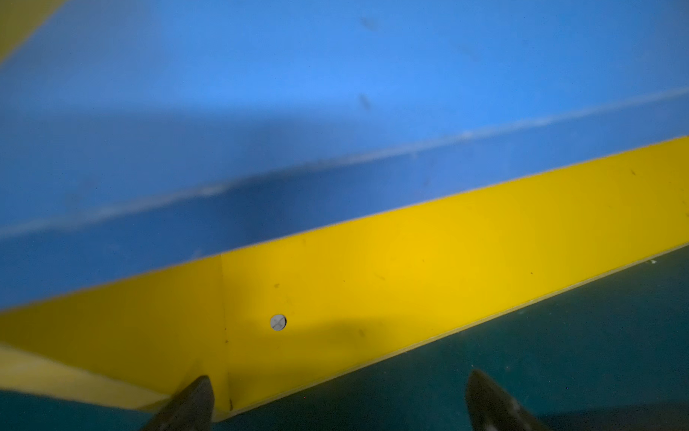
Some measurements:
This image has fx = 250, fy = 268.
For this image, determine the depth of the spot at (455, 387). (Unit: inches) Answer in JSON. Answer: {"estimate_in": 5.5}
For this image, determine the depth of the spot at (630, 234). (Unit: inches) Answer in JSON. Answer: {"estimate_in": 8.1}
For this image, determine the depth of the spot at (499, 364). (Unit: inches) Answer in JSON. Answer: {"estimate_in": 5.9}
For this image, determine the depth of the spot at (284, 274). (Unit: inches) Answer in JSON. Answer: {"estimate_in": 6.7}
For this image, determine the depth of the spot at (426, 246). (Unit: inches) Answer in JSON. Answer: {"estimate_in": 7.5}
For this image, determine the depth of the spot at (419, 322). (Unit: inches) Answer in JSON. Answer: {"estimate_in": 6.1}
